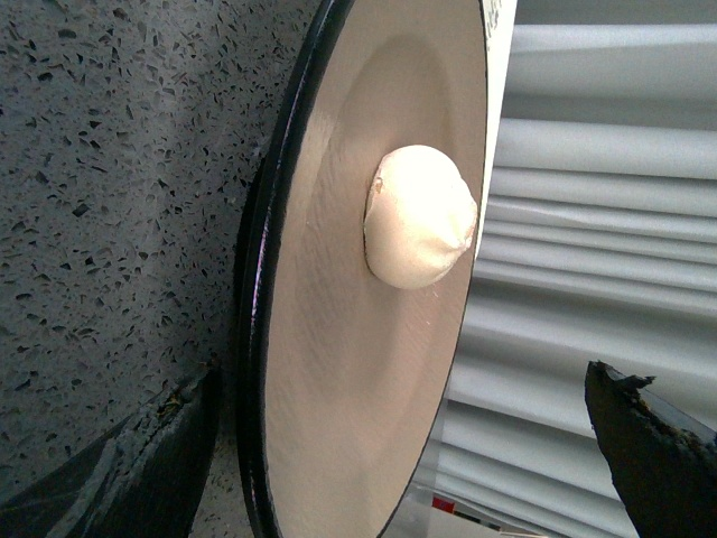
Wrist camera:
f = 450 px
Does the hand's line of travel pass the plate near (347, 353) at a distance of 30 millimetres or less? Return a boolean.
False
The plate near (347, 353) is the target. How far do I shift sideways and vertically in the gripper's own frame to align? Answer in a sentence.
Aligning the claw with the plate near (347, 353) in the tool frame takes 13 millimetres to the left and 55 millimetres down.
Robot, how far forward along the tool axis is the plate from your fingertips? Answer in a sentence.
The along-axis distance from the fingertips to the plate works out to 73 millimetres.
